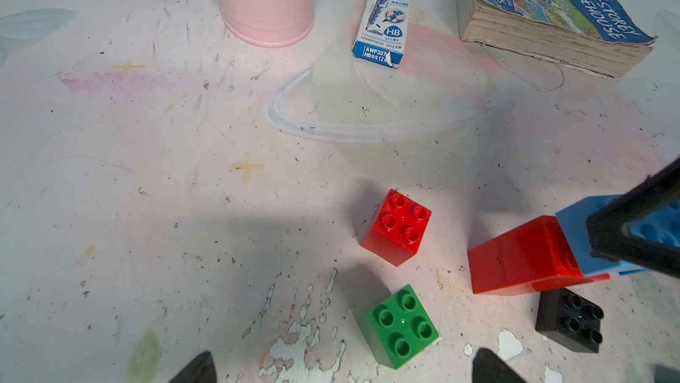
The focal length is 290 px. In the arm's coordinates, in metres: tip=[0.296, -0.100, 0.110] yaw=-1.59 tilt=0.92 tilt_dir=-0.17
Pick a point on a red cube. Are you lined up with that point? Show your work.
Red cube: pixel (400, 220)
Where the gripper would land if it went straight down: (315, 344)
Error right in the image ~ 0.050 m
Error up in the image ~ 0.068 m
Image right, in the arm's axes = (cos(yaw), sin(yaw)) = (cos(-1.59), sin(-1.59)) = (-0.019, -1.000)
Image up, in the arm's axes = (-sin(yaw), cos(yaw)) = (1.000, -0.019)
Move = error right * image right + error up * image up = 0.050 * (-0.019, -1.000) + 0.068 * (1.000, -0.019) = (0.067, -0.051) m
New position = tip + move = (0.296, -0.100) + (0.067, -0.051) = (0.363, -0.151) m
Length of the move = sqrt(0.067**2 + (-0.051)**2) = 0.084 m
Lined up (within 0.02 m)? 0.084 >= 0.02, so no
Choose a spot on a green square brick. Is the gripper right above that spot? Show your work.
Green square brick: pixel (397, 327)
Where the gripper would land if it went straight down: (315, 344)
Error right in the image ~ 0.042 m
Error up in the image ~ 0.009 m
Image right, in the arm's axes = (cos(yaw), sin(yaw)) = (cos(-1.59), sin(-1.59)) = (-0.019, -1.000)
Image up, in the arm's axes = (-sin(yaw), cos(yaw)) = (1.000, -0.019)
Move = error right * image right + error up * image up = 0.042 * (-0.019, -1.000) + 0.009 * (1.000, -0.019) = (0.008, -0.042) m
New position = tip + move = (0.296, -0.100) + (0.008, -0.042) = (0.304, -0.142) m
Length of the move = sqrt(0.008**2 + (-0.042)**2) = 0.043 m
Lined up (within 0.02 m)? 0.043 >= 0.02, so no
